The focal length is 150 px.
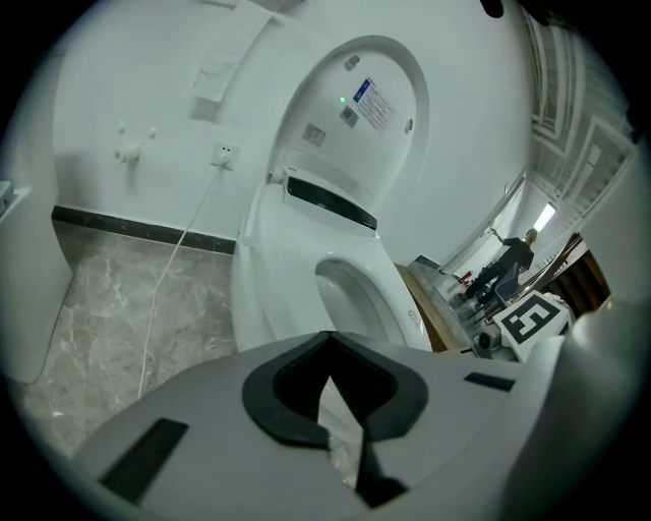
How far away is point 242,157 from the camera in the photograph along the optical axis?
426 mm

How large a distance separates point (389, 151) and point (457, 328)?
1411 millimetres

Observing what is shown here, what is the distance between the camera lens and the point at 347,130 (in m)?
0.314

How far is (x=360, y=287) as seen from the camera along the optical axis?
445 mm

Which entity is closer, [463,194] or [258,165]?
[258,165]

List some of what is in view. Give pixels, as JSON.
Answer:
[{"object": "raised lid", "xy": [355, 112]}]

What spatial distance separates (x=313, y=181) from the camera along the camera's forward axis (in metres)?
0.322

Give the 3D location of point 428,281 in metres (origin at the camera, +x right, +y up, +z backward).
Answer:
(0.971, -0.213, -1.273)

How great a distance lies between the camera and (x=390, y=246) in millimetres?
1112

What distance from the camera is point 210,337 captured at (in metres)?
0.411

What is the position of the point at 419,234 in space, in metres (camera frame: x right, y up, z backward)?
(0.770, 0.198, -1.130)

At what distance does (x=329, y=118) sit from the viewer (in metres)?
0.278

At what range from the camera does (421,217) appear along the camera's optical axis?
0.985 metres

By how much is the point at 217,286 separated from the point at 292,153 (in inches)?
22.39

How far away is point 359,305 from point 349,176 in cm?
38.1

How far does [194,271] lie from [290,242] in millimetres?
571

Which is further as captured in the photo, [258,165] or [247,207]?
[247,207]

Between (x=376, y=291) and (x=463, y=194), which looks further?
(x=463, y=194)
